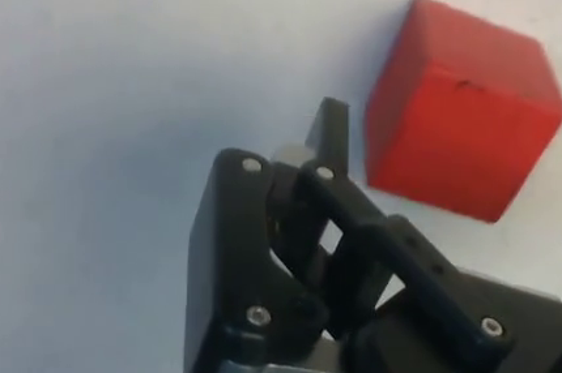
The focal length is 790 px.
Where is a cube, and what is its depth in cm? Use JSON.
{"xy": [463, 111], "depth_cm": 25.3}
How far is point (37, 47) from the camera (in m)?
0.29
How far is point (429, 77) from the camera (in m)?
0.24
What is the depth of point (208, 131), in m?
0.31
